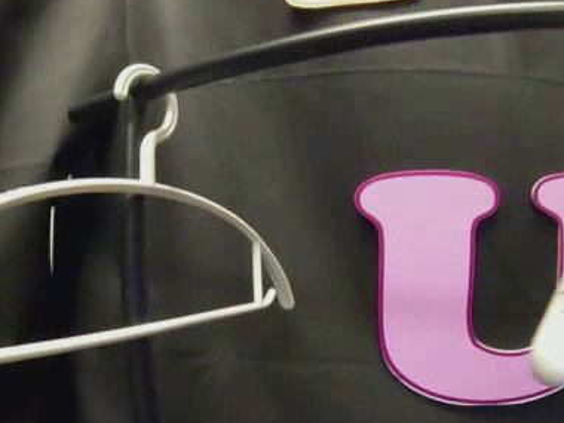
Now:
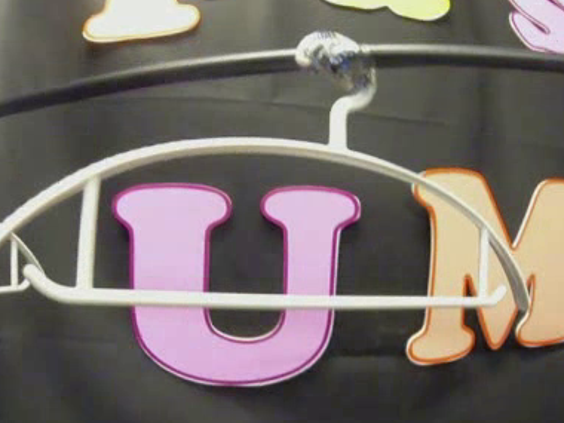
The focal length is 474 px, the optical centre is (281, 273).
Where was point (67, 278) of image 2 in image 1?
[302, 288]
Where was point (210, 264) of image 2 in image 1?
[475, 265]
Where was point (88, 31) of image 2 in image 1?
out of view
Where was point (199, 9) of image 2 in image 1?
out of view
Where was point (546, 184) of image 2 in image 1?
out of view
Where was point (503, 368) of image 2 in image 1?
out of view
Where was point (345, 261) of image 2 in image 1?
out of view
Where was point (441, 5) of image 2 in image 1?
out of view
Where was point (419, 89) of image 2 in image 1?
out of view
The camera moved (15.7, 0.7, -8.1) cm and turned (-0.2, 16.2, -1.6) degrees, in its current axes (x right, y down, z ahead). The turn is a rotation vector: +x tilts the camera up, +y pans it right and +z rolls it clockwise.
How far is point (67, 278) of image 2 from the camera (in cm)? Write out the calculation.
Match in image 1: (302, 288)
Lens distortion: too large to triangulate
Estimated depth ≈ 56.1 cm
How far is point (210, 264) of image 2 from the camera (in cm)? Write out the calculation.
Match in image 1: (475, 265)
Lens distortion: too large to triangulate
Estimated depth ≈ 58.1 cm
